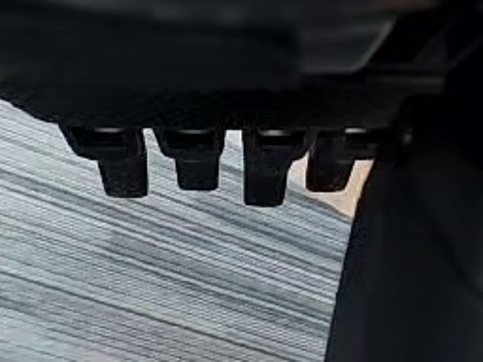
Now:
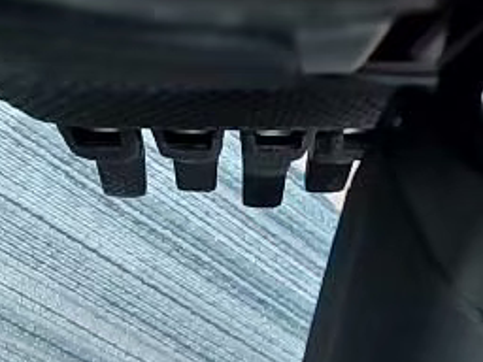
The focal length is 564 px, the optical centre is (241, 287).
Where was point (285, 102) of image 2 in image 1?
on the gripper
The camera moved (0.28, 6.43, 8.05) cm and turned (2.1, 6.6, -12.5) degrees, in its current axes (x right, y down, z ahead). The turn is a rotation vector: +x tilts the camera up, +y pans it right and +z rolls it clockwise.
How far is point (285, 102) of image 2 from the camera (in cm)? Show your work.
Match in image 1: it moves with the camera, so can't triangulate
Depth by eye ≈ 6.7 cm
